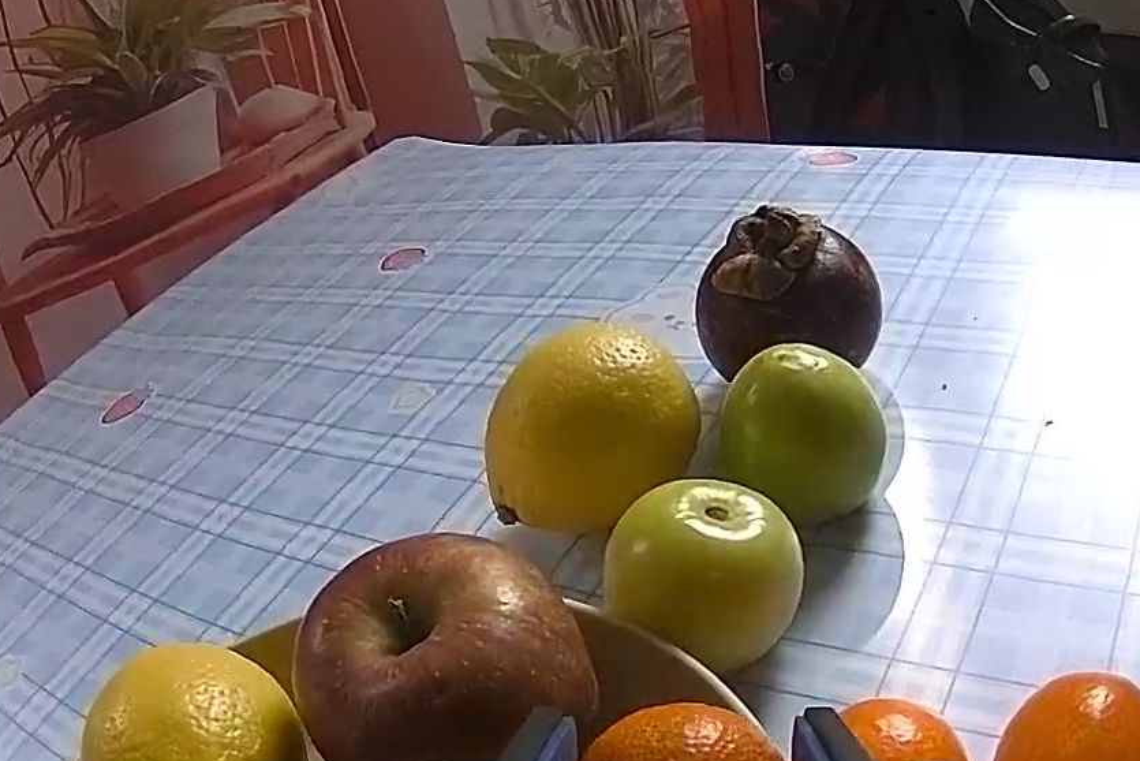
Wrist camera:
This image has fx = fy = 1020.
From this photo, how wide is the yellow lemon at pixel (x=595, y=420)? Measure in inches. 2.3 in.
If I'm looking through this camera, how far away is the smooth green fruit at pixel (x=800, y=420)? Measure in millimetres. 264 mm.
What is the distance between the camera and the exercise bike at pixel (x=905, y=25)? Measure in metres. 1.111 m.
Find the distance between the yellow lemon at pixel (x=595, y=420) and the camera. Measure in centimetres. 27.0 cm.
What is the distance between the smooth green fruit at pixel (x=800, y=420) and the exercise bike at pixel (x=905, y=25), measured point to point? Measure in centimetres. 102.6 cm.
